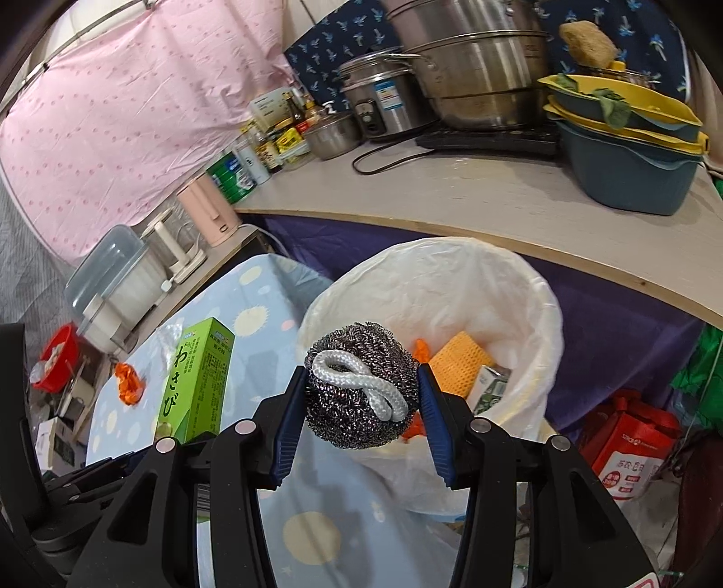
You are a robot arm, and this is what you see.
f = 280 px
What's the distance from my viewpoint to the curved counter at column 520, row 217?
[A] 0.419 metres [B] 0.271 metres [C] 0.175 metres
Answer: [B]
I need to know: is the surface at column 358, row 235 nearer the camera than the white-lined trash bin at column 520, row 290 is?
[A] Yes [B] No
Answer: [B]
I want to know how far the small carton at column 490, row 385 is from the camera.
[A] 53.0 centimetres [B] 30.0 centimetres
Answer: [B]
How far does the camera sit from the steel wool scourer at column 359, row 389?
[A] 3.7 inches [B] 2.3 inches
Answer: [A]
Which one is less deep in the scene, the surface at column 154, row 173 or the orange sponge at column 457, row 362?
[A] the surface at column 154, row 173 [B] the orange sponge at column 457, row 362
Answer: [B]
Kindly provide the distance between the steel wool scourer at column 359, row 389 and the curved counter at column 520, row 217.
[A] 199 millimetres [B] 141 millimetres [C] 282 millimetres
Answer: [C]
